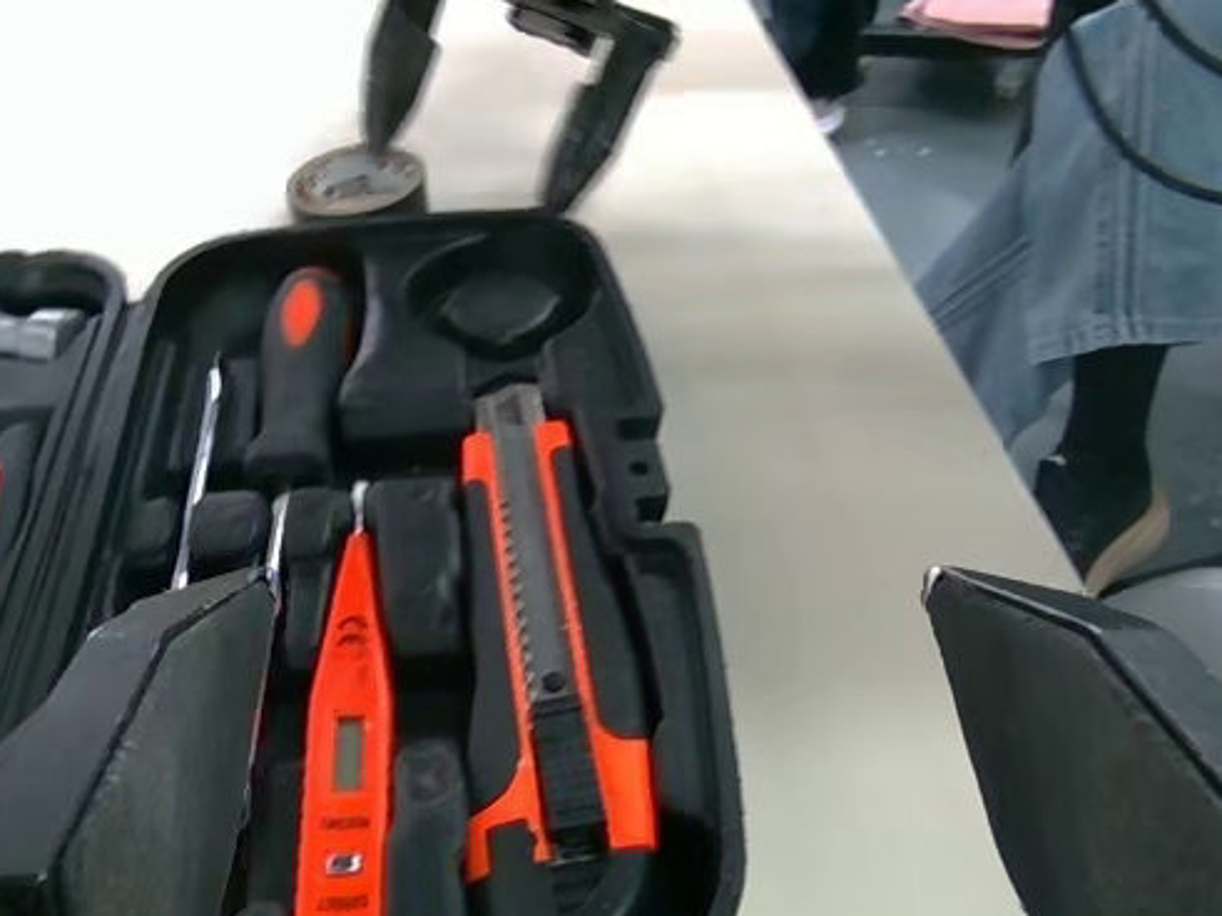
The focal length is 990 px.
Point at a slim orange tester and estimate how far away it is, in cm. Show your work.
Location: (342, 802)
Opposite edges: (305, 760), (392, 763)
Size in pixels = √((392 - 305)² + (763 - 760)²) = 87 px
Actual size ≈ 1.7 cm
Depth = focal length · actual size / size in pixels = 990 · 1.7 / 87 = 19.3 cm
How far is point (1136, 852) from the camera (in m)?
0.069
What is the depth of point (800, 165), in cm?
36.4
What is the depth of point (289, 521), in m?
0.234
